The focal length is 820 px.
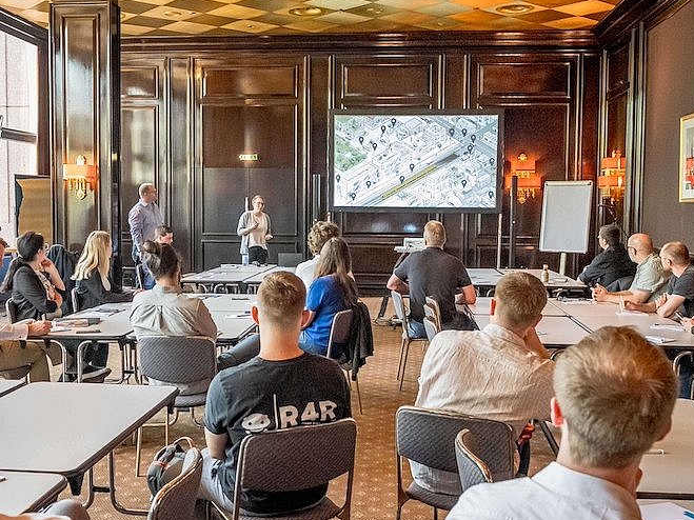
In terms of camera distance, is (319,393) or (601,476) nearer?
(601,476)

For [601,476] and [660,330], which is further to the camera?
[660,330]

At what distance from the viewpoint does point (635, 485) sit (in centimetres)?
152

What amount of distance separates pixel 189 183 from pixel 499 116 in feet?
16.1

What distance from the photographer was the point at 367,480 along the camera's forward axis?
449 cm

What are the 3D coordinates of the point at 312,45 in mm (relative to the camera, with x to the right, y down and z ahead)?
(-540, -3304, 12639)

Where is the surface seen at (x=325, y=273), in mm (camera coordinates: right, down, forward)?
(-147, 91, 5658)

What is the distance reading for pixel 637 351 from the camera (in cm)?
152

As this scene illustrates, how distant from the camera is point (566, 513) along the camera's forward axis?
1421 millimetres

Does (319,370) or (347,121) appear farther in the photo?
(347,121)

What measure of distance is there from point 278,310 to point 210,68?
10.6m

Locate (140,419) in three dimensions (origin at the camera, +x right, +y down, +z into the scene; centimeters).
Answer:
(-73, 56, 286)

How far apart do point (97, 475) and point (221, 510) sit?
2.03 metres

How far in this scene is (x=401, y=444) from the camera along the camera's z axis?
2909 mm

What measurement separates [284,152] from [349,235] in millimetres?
1646

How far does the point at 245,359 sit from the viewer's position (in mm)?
4878

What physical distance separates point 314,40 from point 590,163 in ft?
15.1

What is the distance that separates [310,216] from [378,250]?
1196 mm

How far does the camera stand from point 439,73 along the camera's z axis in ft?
41.2

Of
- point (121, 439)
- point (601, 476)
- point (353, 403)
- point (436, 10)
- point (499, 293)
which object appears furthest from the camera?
point (436, 10)

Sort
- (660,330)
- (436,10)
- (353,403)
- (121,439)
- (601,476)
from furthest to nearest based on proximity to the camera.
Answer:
(436,10) > (353,403) > (660,330) > (121,439) > (601,476)

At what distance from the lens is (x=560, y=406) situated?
1530mm

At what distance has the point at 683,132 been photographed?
8973 mm
